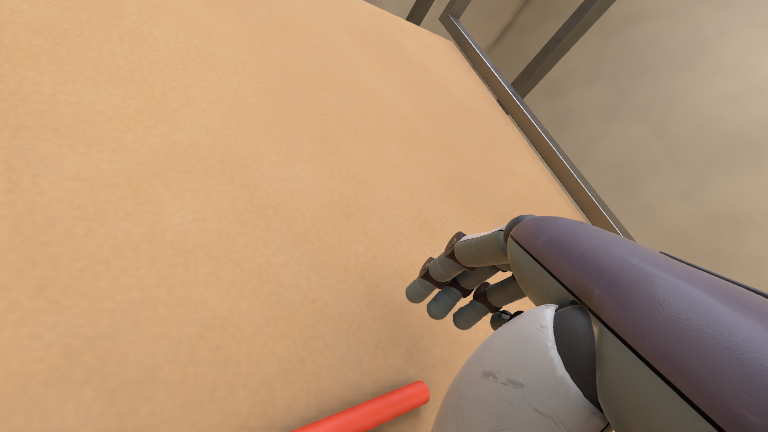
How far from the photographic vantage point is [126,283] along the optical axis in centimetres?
20.4

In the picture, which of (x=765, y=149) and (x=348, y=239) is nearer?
(x=348, y=239)

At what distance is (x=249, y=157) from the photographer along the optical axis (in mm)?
311

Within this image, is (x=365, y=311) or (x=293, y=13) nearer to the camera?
(x=365, y=311)

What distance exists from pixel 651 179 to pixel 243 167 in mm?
1858

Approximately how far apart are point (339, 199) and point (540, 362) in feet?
0.917

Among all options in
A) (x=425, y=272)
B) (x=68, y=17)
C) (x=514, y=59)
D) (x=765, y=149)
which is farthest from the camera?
(x=514, y=59)

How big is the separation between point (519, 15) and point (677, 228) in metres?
1.509

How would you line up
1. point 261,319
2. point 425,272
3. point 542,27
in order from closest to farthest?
point 425,272, point 261,319, point 542,27

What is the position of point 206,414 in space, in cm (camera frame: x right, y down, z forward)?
(-9.6, 10.8, 18.7)

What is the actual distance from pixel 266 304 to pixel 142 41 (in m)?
0.288

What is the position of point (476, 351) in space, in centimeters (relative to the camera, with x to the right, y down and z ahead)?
(2.3, 3.4, 8.7)

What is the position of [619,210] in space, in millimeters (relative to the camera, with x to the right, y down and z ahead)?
(1146, -27, 1676)

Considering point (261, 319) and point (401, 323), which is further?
point (401, 323)

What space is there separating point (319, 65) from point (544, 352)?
480 millimetres

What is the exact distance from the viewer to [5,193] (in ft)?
0.658

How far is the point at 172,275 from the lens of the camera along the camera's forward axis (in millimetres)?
220

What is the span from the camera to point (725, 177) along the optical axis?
137.9 cm

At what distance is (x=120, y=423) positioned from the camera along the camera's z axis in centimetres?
16.8

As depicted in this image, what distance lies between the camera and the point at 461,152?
21.00 inches

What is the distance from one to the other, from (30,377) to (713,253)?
195.4 cm

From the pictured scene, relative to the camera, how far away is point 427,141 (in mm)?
499

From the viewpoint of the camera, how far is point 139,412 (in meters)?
0.174
